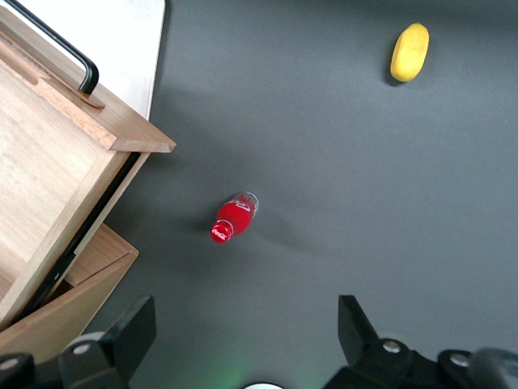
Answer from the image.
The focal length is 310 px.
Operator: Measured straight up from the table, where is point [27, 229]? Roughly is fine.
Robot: about 21 cm
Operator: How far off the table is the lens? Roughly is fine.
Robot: about 59 cm
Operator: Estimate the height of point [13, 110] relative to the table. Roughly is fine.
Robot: about 21 cm
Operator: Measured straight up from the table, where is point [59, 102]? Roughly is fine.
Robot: about 31 cm
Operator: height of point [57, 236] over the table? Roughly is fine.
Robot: about 29 cm
